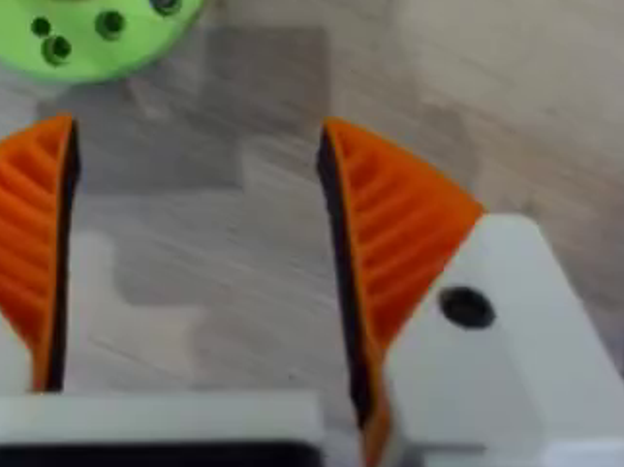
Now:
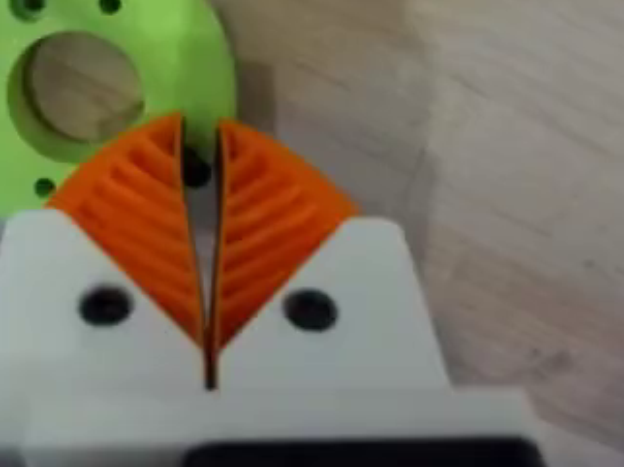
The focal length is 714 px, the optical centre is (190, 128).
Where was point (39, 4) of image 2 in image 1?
out of view
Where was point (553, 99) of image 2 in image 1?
out of view
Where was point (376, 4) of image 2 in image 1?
out of view
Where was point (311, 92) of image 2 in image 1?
out of view
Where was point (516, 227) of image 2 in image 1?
[481, 75]
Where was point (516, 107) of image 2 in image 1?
out of view
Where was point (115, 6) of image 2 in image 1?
out of view
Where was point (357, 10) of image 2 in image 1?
out of view
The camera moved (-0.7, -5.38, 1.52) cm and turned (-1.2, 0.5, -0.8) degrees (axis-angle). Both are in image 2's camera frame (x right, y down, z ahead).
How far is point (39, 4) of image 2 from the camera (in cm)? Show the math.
In image 1: out of view, so can't triangulate
Estimated depth ≈ 19.6 cm
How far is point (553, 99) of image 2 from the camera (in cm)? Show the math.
In image 1: out of view, so can't triangulate
Estimated depth ≈ 21.9 cm
